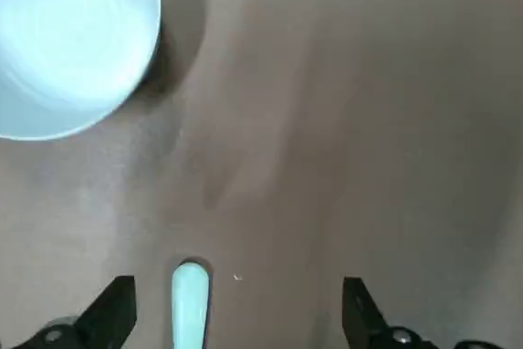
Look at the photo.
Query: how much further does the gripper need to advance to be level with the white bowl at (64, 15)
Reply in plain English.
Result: Approx. 0.052 m.
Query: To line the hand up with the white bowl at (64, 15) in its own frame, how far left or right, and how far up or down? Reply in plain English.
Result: The in-plane displacement from the gripper axis to the white bowl at (64, 15) amounts to 0.100 m left and 0.128 m up.
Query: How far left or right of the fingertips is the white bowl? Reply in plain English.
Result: Roughly 0.100 m left for the white bowl.
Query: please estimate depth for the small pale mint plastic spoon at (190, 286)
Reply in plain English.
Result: Around 0.221 m.
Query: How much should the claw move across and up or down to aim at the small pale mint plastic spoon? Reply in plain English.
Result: 0.036 m left and 0.032 m down, then it's aligned.
